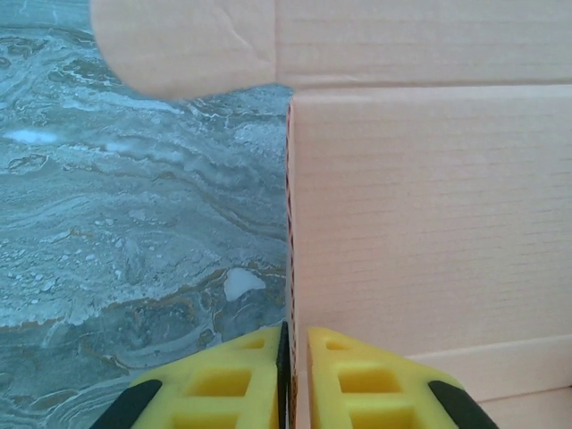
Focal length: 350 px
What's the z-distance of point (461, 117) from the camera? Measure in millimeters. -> Roughly 89 millimetres
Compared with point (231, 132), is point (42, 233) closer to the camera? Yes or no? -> Yes
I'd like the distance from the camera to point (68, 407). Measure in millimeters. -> Roughly 146 millimetres
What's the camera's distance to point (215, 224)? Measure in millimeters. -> Roughly 209 millimetres
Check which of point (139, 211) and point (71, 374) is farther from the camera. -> Point (139, 211)
